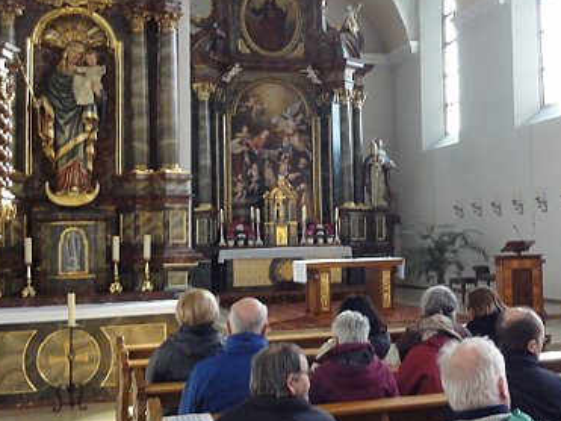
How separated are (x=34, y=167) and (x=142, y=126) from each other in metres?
1.12

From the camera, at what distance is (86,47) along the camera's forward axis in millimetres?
9918

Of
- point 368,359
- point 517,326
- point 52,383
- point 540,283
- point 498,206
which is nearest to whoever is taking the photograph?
point 517,326

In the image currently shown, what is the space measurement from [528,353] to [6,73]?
11.9 ft

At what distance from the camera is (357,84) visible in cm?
1782

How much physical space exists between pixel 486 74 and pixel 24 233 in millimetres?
9864

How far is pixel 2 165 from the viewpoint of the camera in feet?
19.3

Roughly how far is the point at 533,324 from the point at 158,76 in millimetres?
6779

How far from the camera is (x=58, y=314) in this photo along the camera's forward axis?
28.7 ft

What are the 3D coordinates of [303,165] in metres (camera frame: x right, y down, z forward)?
(0.43, -0.83, 17.81)

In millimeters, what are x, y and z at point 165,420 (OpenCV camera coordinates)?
(-512, 949, 4469)

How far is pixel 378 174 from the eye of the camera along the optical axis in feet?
58.4

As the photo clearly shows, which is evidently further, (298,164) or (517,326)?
(298,164)

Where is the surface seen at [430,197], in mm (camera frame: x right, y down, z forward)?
(3090, -261, 19458)

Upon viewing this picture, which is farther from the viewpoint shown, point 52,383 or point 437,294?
point 52,383

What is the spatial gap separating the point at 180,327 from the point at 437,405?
174 centimetres

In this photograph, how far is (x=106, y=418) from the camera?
26.8 feet

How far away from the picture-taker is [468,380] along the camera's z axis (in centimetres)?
280

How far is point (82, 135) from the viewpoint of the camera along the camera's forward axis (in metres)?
9.79

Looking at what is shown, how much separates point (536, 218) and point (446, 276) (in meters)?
2.82

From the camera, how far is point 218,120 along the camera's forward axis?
57.6 feet

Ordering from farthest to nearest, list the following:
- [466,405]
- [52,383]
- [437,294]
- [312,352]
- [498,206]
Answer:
1. [498,206]
2. [52,383]
3. [312,352]
4. [437,294]
5. [466,405]

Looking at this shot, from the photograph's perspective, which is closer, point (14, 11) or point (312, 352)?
point (312, 352)
